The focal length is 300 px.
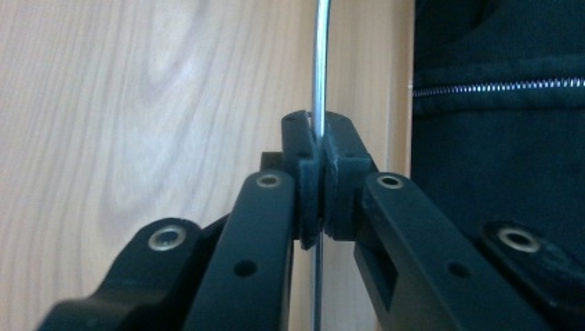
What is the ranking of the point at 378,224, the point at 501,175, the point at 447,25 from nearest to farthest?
the point at 378,224 < the point at 501,175 < the point at 447,25

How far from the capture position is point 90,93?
160 mm

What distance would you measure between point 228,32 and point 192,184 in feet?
0.298

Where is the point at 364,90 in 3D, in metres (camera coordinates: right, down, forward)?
(0.043, -0.045, 0.177)

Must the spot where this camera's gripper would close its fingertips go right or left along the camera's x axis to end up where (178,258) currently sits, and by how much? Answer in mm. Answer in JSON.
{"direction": "left", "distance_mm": 27}

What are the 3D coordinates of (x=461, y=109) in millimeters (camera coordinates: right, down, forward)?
(102, -34, 180)

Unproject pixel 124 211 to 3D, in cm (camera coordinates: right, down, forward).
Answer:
(-8.5, 2.3, 15.1)

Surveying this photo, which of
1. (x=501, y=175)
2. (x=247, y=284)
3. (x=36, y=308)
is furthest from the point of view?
(x=501, y=175)

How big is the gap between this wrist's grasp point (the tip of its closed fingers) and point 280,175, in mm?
27

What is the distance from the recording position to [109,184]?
0.502ft

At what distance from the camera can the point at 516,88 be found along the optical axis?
0.160 metres

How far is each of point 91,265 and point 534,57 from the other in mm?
250

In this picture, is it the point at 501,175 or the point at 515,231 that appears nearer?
the point at 515,231

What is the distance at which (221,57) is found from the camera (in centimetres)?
17.1

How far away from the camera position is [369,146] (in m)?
0.170

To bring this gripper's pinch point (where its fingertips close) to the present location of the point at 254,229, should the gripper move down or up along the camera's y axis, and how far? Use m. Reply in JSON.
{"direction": "down", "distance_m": 0.018}

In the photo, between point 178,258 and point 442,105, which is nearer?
point 178,258

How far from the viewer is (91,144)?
156mm

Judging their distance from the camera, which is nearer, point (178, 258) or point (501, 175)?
point (178, 258)

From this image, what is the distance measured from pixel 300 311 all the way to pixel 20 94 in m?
0.184

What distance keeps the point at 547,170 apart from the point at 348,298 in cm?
12.6

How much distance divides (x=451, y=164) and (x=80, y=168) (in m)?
0.210

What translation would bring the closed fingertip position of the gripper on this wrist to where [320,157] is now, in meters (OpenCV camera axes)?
(0.004, 0.002, -0.012)

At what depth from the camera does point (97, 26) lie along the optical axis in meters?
0.167

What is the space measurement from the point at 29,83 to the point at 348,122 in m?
0.169

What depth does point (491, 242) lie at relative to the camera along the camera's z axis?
6.2 centimetres

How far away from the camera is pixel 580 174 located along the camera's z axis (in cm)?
15.0
